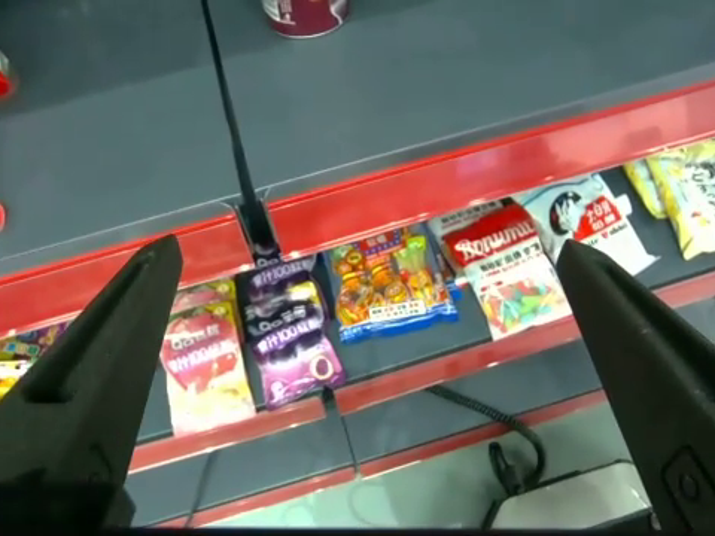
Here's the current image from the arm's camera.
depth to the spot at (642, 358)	9.5 cm
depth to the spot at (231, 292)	68.7 cm
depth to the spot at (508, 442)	102.6 cm
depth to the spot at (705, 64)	31.5 cm
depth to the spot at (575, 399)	102.6 cm
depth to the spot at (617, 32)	33.8 cm
